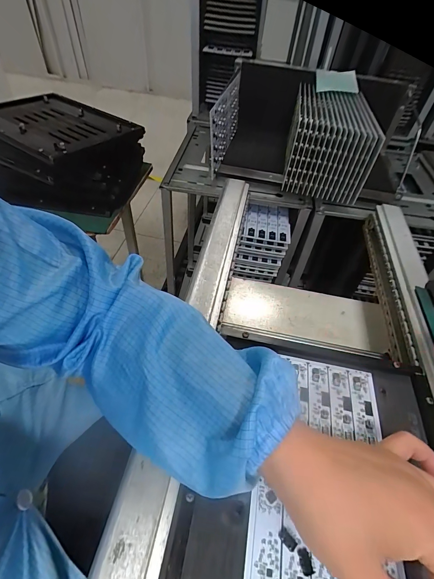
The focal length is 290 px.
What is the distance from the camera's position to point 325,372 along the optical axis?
1.052 feet

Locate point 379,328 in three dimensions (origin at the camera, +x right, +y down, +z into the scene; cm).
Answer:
(26.6, 6.4, 47.5)

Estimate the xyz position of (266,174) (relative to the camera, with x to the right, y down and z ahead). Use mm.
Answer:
(107, -247, 621)

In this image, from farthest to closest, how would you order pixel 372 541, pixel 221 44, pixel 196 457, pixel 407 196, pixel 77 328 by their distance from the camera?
1. pixel 221 44
2. pixel 407 196
3. pixel 77 328
4. pixel 196 457
5. pixel 372 541

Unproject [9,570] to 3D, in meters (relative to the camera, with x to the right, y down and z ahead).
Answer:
(-0.200, 0.271, 0.279)

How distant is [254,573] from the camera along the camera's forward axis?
21.3cm

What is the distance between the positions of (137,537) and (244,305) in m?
0.35

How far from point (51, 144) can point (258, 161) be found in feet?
1.48

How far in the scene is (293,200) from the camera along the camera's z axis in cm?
60.5

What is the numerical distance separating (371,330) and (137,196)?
1.75 metres

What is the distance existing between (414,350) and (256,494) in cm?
25.2

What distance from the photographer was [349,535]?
0.549 ft

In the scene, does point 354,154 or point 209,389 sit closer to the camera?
point 209,389

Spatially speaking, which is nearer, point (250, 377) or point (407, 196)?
point (250, 377)

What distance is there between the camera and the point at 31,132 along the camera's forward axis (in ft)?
1.99

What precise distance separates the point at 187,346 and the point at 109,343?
74 mm

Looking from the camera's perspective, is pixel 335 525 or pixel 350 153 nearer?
pixel 335 525

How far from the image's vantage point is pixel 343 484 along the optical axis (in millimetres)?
177

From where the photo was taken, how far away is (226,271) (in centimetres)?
40.2

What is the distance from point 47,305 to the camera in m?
0.24

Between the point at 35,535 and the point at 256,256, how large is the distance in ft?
1.85

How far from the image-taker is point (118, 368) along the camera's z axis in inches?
10.05

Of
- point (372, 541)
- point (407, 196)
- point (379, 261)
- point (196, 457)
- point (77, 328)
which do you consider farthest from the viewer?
point (407, 196)
